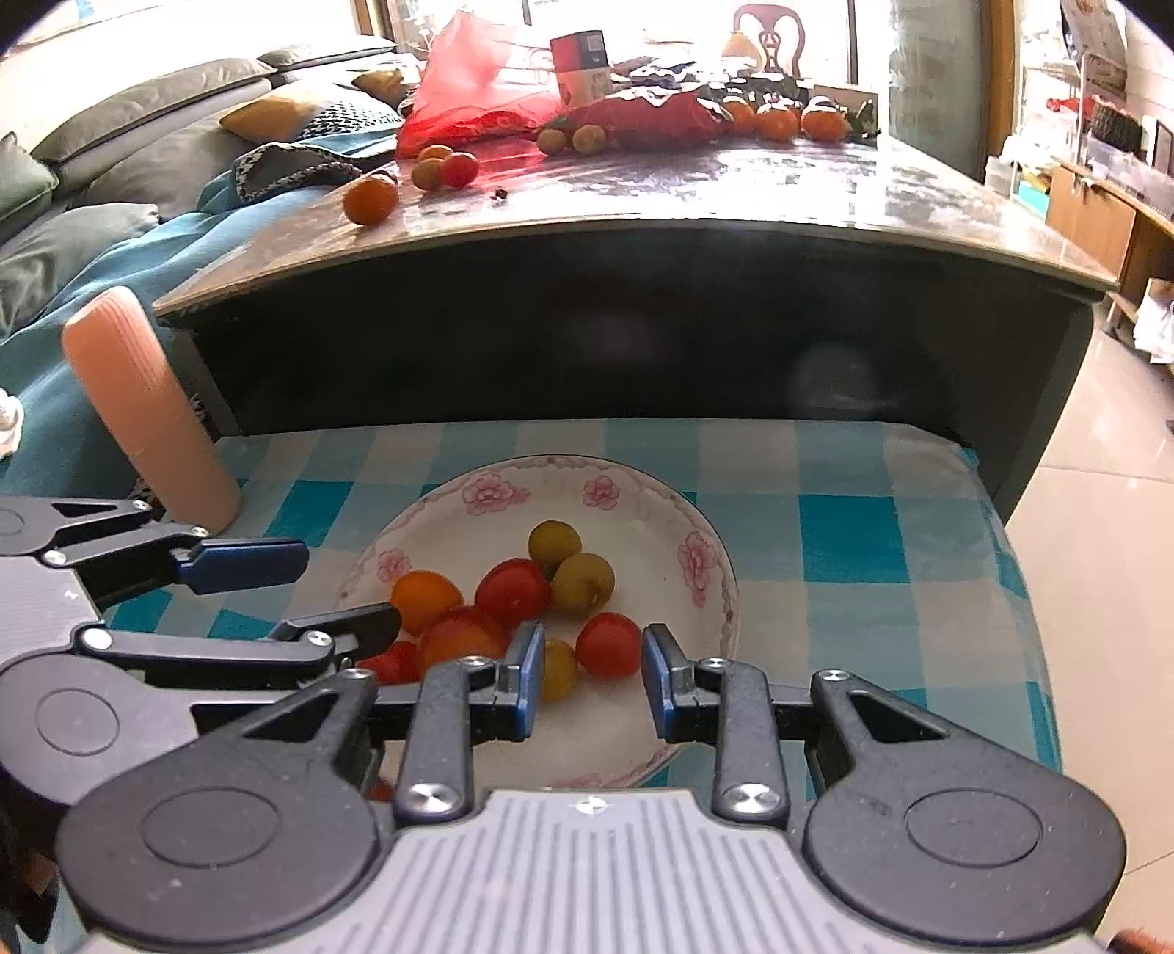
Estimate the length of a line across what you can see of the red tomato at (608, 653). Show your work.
Physical span ~ 2.9 cm
Edges: (608, 611), (608, 681)
Span in pixels = 681 - 611 = 70 px
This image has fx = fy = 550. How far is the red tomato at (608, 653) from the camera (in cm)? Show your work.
Distance from the camera = focal length * physical span / span in pixels = 550 * 2.9 / 70 = 22.8 cm
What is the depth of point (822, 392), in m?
0.291
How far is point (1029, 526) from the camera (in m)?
0.586
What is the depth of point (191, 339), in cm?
33.9
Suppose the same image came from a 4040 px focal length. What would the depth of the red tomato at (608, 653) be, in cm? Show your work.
Distance from the camera = focal length * physical span / span in pixels = 4040 * 2.9 / 70 = 167.4 cm
